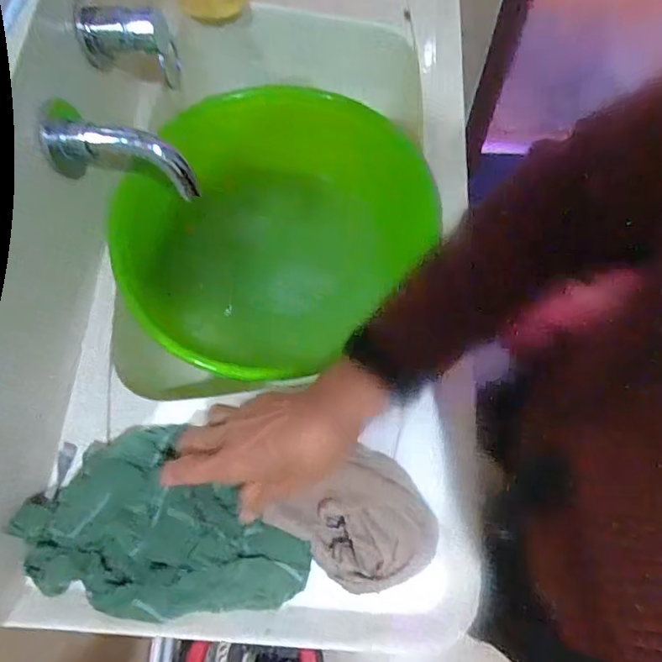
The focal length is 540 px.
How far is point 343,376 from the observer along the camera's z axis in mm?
396

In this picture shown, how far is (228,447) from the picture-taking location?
41.1cm

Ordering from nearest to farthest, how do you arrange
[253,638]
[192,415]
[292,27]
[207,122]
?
[253,638], [192,415], [207,122], [292,27]

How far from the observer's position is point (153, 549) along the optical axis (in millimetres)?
463

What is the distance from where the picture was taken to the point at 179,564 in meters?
0.464

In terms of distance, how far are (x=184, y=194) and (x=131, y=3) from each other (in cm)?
30.2

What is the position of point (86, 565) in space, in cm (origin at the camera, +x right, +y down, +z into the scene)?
(-20.6, 19.8, 45.4)

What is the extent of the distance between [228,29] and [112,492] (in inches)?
25.03

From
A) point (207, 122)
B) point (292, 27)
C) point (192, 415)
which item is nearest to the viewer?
point (192, 415)

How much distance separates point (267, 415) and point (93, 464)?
18.6 cm

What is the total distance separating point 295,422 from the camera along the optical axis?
39.6cm

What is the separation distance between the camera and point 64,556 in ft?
1.483

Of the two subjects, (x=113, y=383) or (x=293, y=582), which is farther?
(x=113, y=383)

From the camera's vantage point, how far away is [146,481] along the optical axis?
47.8 centimetres

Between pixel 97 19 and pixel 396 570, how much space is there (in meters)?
0.593

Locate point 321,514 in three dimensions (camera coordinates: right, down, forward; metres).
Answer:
(-0.008, 0.160, 0.470)

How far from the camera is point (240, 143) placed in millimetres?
691

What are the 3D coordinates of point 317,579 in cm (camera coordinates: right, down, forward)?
(-1.2, 22.1, 47.9)

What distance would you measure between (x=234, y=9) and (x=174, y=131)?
0.206 m

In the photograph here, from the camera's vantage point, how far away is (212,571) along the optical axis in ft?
1.523

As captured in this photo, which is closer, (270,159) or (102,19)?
(102,19)

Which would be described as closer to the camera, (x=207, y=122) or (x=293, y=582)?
(x=293, y=582)

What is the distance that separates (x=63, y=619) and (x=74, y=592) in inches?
0.85
